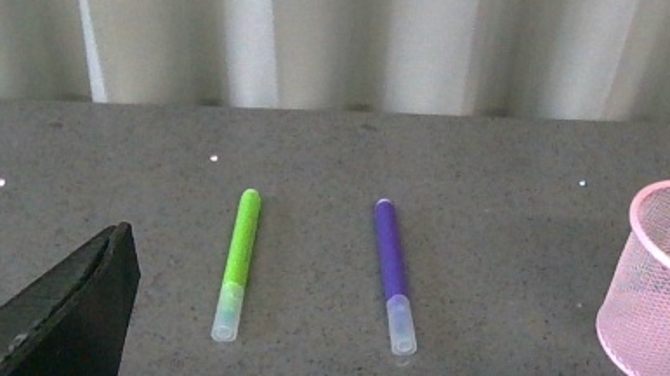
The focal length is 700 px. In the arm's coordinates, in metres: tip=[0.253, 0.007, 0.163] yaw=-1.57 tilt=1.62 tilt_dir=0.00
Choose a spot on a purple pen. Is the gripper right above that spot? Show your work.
Purple pen: pixel (394, 274)
Spot straight below the gripper: below the picture
Error right in the picture ≈ 0.032 m
Error up in the picture ≈ 0.286 m
Picture right, in the arm's axes = (cos(yaw), sin(yaw)) = (cos(-1.57), sin(-1.57)) = (0.001, -1.000)
Picture up, in the arm's axes = (-sin(yaw), cos(yaw)) = (1.000, 0.001)
Move = error right · picture right + error up · picture up = 0.032 · (0.001, -1.000) + 0.286 · (1.000, 0.001) = (0.286, -0.032) m
Target = tip + move = (0.253, 0.007) + (0.286, -0.032) = (0.539, -0.025) m
Distance to move = √(0.286² + (-0.032)²) = 0.288 m
Lined up (within 0.02 m)? 0.288 ≥ 0.02, so no
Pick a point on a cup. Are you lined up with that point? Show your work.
Cup: pixel (650, 317)
Spot straight below the gripper: below the picture
Error right in the picture ≈ 0.170 m
Error up in the picture ≈ 0.211 m
Picture right, in the arm's axes = (cos(yaw), sin(yaw)) = (cos(-1.57), sin(-1.57)) = (0.001, -1.000)
Picture up, in the arm's axes = (-sin(yaw), cos(yaw)) = (1.000, 0.001)
Move = error right · picture right + error up · picture up = 0.170 · (0.001, -1.000) + 0.211 · (1.000, 0.001) = (0.211, -0.170) m
Target = tip + move = (0.253, 0.007) + (0.211, -0.170) = (0.464, -0.163) m
Distance to move = √(0.211² + (-0.170)²) = 0.271 m
Lined up (within 0.02 m)? 0.271 ≥ 0.02, so no
